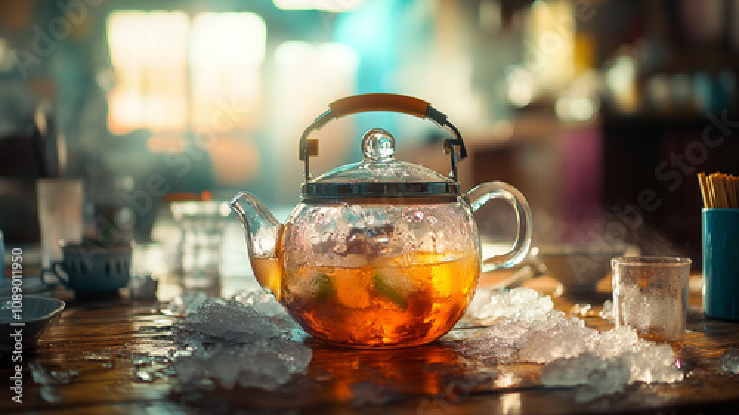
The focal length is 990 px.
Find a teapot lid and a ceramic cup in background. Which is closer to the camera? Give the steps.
Teapot lid: at (380, 176), depth ≈ 65.4 cm
Ceramic cup in background: at (93, 268), depth ≈ 88.8 cm
Depths: 65.4 < 88.8
Answer: teapot lid
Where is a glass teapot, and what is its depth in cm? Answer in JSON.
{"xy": [377, 238], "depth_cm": 63.2}
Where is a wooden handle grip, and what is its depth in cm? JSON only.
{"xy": [379, 104], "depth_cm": 68.2}
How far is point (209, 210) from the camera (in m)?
1.099
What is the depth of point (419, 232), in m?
0.643
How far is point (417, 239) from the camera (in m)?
0.639
